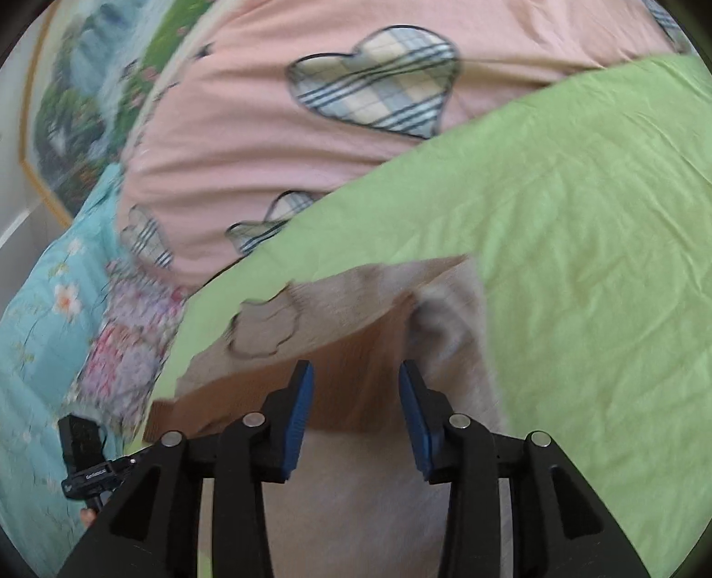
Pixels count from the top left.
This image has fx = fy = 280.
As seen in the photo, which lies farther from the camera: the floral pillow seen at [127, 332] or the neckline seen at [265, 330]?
floral pillow

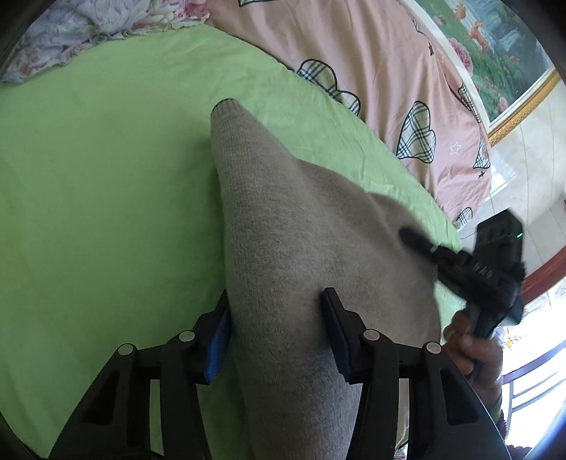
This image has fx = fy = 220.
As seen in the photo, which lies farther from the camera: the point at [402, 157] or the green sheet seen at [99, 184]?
point at [402, 157]

